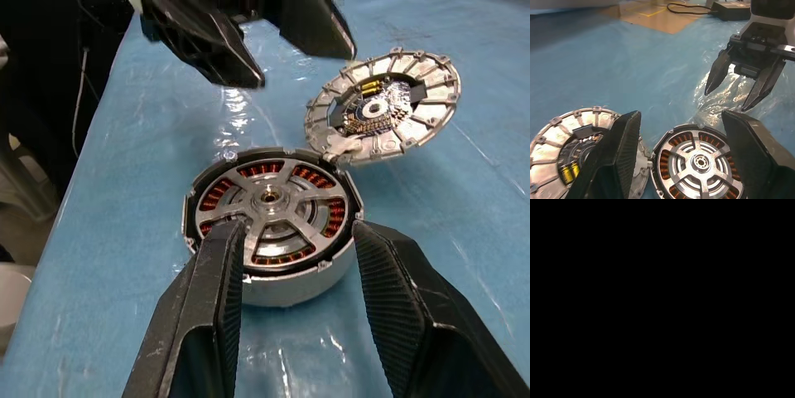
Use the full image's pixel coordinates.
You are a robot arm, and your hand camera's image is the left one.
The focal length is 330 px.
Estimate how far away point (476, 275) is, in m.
0.167
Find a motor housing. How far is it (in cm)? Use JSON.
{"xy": [272, 222], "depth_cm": 16.2}
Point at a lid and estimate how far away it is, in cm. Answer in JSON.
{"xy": [382, 101], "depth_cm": 20.0}
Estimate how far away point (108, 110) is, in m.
0.322
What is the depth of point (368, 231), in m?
0.097
